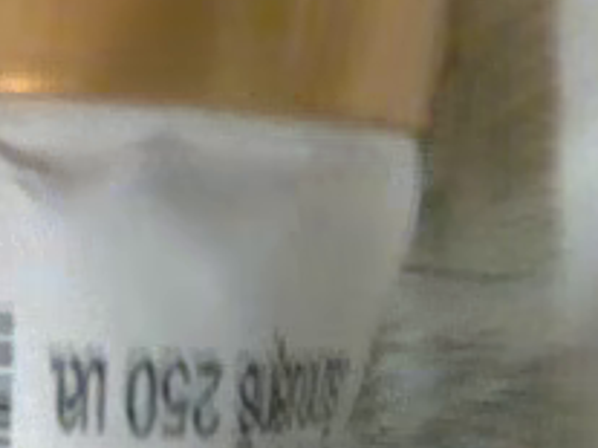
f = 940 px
Is pixel (556, 354) less than 6 cm away from where the picture was taken? True or false?
Answer: False
I want to know how far pixel (564, 420) is from the camera.
Answer: About 13.0 cm
Along the viewing direction, how far away is pixel (472, 426)?
Answer: About 12.9 cm
